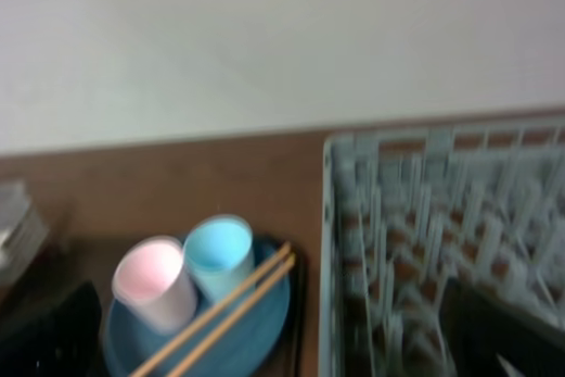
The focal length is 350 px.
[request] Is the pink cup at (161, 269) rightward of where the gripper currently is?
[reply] no
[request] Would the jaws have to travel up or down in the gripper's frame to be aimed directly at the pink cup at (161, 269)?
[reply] down
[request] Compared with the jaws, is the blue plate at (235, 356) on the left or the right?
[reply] left
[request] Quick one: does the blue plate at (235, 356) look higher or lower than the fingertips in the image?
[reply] lower
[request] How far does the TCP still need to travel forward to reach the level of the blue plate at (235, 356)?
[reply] approx. 0.183 meters
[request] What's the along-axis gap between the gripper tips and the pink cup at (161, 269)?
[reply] approx. 0.256 meters
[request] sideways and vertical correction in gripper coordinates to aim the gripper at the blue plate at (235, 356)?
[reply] 0.029 meters to the left; 0.247 meters down
